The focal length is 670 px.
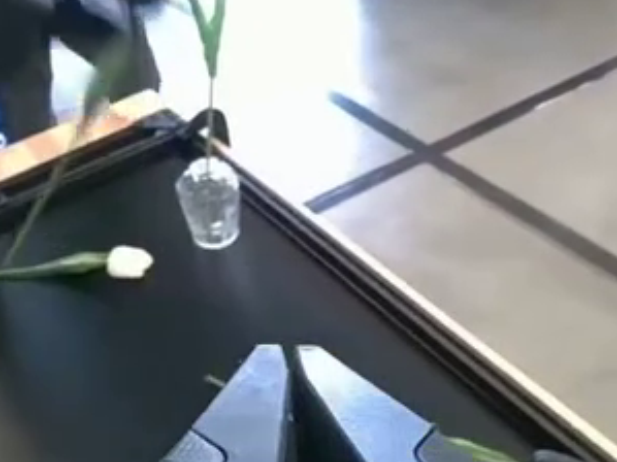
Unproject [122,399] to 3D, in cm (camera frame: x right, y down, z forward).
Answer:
(-17.5, 15.8, 60.8)

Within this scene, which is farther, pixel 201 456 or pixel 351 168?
pixel 351 168

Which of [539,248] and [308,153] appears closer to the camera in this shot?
[539,248]

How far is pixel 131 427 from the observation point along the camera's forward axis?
583mm

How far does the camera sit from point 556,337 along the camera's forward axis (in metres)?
1.715

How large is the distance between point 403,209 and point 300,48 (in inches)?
46.29

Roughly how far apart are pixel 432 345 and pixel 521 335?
1.169 meters

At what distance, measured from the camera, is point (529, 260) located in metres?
1.922

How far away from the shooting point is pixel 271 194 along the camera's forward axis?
0.817 metres

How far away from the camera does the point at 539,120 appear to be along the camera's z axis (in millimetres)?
2443

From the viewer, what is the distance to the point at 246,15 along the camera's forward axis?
10.802ft

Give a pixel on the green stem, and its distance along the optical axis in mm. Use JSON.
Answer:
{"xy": [60, 161], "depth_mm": 888}

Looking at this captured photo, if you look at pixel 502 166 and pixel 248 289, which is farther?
pixel 502 166

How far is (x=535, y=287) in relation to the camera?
1.847 meters

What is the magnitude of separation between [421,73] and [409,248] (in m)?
1.031

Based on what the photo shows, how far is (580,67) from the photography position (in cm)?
270.2

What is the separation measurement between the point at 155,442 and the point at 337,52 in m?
2.563

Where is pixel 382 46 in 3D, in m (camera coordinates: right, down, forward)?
(0.305, -0.781, 2.941)
